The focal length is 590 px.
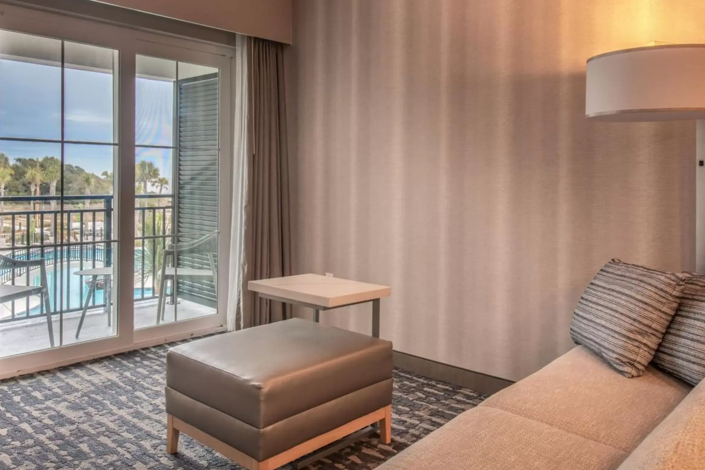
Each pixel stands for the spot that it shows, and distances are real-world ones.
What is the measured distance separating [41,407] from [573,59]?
333 centimetres

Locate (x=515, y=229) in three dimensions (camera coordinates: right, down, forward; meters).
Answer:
(0.92, -0.03, 3.39)

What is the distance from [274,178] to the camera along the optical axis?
4535mm

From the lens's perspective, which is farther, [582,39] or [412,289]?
[412,289]

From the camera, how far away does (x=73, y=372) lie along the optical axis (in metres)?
3.59

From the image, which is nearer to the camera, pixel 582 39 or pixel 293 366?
pixel 293 366

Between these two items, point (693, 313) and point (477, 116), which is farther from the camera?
point (477, 116)

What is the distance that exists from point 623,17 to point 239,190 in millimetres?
2766

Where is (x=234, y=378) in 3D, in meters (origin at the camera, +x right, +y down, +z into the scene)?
(-0.44, 0.53, 2.18)

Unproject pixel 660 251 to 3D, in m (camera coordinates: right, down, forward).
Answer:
(1.48, 0.08, 2.91)

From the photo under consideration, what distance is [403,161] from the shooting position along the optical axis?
12.9 feet

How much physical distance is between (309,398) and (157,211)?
7.99 ft

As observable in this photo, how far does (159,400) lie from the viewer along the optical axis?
10.5ft

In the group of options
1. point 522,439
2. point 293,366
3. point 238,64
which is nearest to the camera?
point 522,439

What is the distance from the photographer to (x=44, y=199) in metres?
3.58

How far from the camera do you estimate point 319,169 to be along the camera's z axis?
4475 mm

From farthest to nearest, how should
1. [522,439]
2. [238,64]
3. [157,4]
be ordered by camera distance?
1. [238,64]
2. [157,4]
3. [522,439]

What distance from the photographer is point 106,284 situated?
3.94m

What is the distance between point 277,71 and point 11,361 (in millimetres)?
2726

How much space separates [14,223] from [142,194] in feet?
2.84

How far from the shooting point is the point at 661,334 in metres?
2.33

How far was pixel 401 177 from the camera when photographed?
3.94 meters

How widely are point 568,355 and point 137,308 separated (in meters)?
2.92
